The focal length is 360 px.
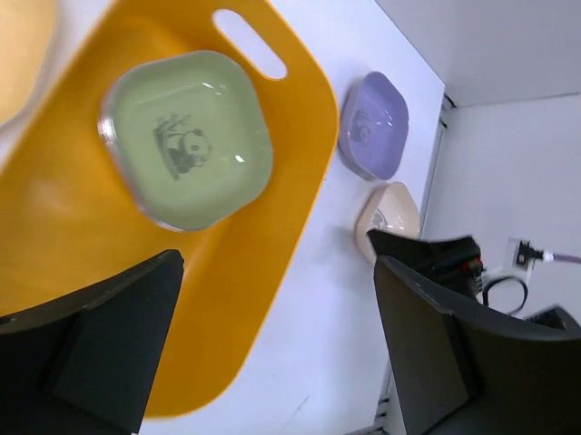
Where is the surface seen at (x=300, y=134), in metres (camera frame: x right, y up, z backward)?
(0.010, 0.089, -0.369)

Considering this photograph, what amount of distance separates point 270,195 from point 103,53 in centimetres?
19.4

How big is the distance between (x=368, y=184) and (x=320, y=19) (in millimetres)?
252

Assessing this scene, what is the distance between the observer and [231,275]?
0.35m

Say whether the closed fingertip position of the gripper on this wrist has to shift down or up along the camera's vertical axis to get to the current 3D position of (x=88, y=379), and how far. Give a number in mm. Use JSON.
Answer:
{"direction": "down", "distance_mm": 21}

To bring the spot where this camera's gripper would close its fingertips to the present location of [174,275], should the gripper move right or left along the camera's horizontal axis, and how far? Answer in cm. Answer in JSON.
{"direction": "left", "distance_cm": 4.0}

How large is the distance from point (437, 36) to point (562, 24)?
6.61 inches

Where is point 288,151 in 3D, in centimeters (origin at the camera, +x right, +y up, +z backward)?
(-0.2, 7.3, -37.9)

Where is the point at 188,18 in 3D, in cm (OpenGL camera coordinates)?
(-8.8, 17.5, -30.6)

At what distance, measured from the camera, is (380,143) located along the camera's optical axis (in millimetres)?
588

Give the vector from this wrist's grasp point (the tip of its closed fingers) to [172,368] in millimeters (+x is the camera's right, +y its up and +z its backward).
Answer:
(-95, -109, -153)

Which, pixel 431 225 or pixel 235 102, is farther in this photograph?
pixel 431 225

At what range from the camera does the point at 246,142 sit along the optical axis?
375 mm

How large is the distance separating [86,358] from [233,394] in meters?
0.40

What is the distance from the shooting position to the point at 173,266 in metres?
0.14

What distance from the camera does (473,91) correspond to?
719 mm

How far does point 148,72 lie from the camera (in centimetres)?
28.1

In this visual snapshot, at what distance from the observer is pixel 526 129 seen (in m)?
0.70

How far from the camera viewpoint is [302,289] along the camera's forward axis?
0.50 metres

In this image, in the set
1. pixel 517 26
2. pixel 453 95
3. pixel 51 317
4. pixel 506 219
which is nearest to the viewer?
pixel 51 317

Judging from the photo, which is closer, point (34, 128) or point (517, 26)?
point (34, 128)

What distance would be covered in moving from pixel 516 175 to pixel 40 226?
768 mm

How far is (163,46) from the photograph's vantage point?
332 millimetres

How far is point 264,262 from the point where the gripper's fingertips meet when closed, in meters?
0.19

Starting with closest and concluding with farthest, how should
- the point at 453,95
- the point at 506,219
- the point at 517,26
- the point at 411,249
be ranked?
the point at 411,249
the point at 517,26
the point at 506,219
the point at 453,95

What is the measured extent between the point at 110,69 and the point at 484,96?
0.71 meters

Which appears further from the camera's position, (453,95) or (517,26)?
(453,95)
